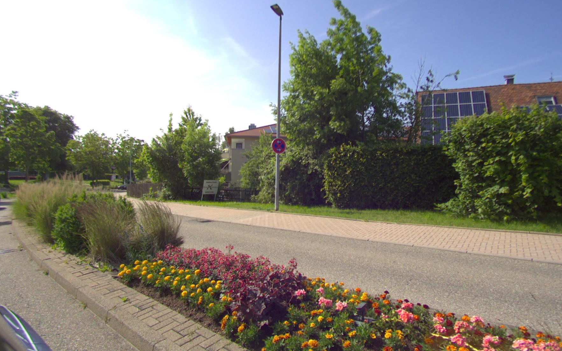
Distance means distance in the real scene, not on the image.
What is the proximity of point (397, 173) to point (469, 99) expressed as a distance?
22180mm

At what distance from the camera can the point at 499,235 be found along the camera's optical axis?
747cm

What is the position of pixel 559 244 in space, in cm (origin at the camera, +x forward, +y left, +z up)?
(651, -561, -134)

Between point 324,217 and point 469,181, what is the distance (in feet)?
14.6

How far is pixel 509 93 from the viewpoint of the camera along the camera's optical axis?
27528 mm

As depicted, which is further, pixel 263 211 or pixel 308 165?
pixel 308 165

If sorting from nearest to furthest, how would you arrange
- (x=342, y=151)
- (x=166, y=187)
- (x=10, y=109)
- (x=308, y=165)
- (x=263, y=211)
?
(x=342, y=151) → (x=263, y=211) → (x=308, y=165) → (x=166, y=187) → (x=10, y=109)

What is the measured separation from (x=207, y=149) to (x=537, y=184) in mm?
16037

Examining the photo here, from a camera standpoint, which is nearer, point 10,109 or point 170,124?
point 170,124

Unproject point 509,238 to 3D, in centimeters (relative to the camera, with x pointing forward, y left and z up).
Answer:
(718, -510, -136)

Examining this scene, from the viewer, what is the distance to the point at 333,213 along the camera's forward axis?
11.6m

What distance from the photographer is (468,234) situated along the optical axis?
7.69 meters

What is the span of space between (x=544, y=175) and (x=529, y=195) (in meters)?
0.60

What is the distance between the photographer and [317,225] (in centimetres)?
970

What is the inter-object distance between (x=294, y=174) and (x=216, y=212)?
12.5ft

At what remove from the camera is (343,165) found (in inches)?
467

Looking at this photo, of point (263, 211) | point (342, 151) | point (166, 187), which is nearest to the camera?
point (342, 151)

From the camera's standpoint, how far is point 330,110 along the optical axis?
43.9 ft

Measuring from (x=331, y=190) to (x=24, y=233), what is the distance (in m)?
9.57

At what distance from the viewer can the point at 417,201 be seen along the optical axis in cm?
1124

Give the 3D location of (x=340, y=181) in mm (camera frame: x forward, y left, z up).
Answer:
(11984, -2224, -210)

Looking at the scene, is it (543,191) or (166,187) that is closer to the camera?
(543,191)

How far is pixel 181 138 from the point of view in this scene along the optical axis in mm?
23440
